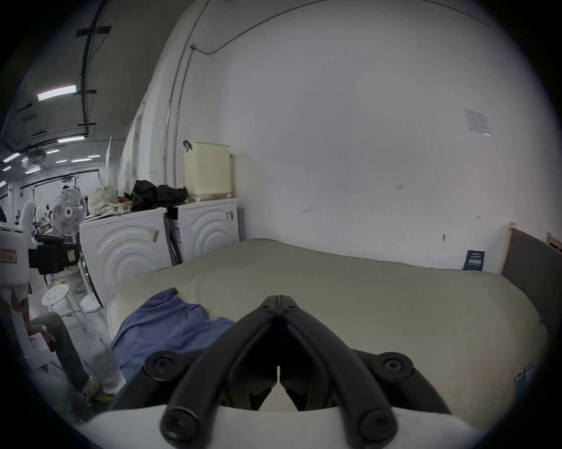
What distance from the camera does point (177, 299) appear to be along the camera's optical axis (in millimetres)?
526

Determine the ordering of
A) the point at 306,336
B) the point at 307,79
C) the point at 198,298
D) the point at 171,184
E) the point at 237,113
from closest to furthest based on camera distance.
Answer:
1. the point at 306,336
2. the point at 198,298
3. the point at 307,79
4. the point at 237,113
5. the point at 171,184

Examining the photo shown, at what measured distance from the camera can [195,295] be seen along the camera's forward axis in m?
0.587

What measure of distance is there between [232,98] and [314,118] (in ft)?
3.306

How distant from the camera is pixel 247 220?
154.6 centimetres

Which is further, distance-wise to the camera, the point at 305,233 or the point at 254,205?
the point at 254,205

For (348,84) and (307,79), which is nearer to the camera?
(348,84)

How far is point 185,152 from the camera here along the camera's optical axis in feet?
4.031

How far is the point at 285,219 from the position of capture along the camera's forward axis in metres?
1.312

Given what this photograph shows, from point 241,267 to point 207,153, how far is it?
0.983m

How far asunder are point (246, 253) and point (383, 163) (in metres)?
1.050

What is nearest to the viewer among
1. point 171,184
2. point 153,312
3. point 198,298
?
point 153,312

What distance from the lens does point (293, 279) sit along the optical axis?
746 millimetres

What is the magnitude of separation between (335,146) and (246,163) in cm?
79.9

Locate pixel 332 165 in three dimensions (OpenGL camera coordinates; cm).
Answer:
(34.3, 39.6, -103.8)

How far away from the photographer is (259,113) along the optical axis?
124.6 cm

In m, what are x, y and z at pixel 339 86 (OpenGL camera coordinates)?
(0.415, 0.977, -0.858)

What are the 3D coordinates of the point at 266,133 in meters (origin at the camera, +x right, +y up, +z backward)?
(-0.120, 0.764, -1.257)

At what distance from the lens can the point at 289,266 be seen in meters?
0.884

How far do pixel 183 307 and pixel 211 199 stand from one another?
0.921 m

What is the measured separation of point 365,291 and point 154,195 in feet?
4.116

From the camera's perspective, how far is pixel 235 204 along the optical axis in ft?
4.574
